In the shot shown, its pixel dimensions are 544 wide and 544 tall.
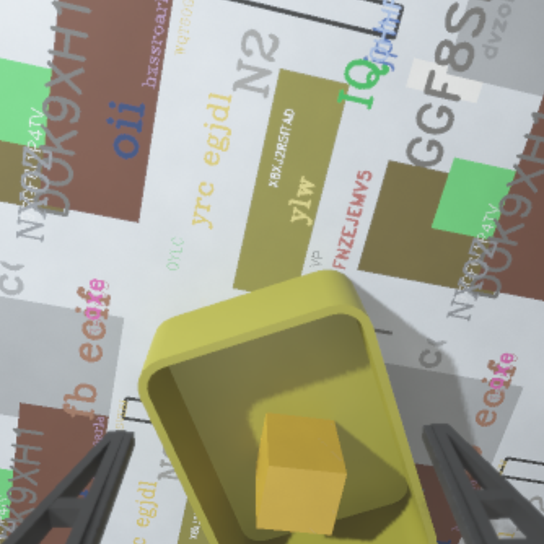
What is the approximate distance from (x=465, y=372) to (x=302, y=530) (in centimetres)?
11.3

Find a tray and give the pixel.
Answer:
[298, 381]

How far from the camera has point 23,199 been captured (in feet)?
0.738

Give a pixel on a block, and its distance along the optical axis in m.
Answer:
(298, 474), 0.242 m

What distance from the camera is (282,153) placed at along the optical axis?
22.2cm

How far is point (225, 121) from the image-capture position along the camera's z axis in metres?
0.215

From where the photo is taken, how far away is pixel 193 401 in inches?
10.53

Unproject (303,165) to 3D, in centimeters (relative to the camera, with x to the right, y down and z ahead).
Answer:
(1.4, -4.9, 22.4)

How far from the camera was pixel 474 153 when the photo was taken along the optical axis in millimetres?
226

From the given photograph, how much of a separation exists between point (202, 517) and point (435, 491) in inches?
5.35

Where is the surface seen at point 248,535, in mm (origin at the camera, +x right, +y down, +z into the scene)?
(-13, 147, 304)

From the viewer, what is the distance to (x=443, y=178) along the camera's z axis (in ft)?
0.753

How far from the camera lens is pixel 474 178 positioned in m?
0.230

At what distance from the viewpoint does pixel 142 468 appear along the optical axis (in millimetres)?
287
